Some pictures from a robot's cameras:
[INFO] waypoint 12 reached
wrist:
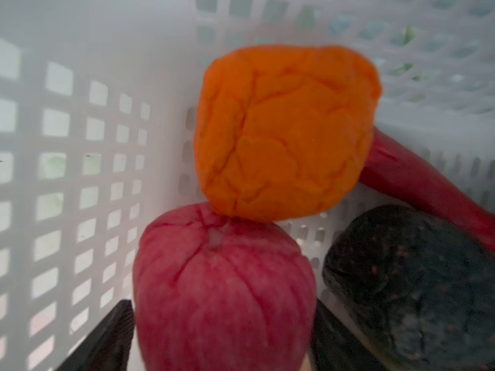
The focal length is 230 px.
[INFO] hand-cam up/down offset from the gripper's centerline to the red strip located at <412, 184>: up 0.039 metres
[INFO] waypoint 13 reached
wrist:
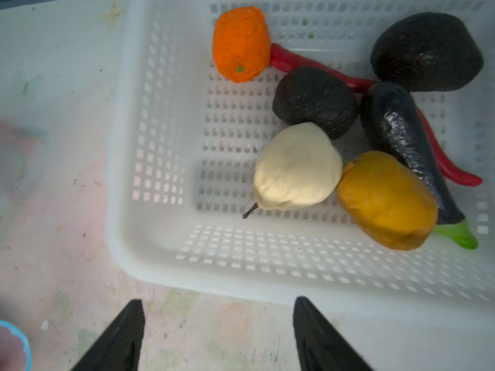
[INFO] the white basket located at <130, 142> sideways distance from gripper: left 0.062 metres
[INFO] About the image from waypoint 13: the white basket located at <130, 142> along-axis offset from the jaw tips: 0.106 metres
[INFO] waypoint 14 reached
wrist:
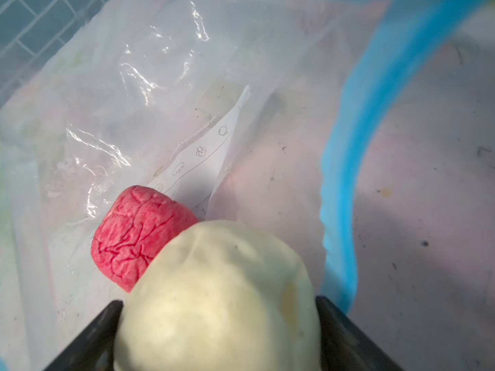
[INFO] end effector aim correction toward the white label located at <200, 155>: left 0.011 metres, up 0.008 metres
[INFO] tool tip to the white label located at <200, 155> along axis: 0.141 metres
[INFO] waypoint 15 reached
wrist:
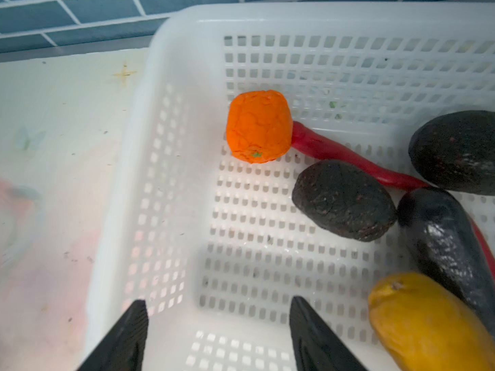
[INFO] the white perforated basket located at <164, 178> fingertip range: 0.104 metres
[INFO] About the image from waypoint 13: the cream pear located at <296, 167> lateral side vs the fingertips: right
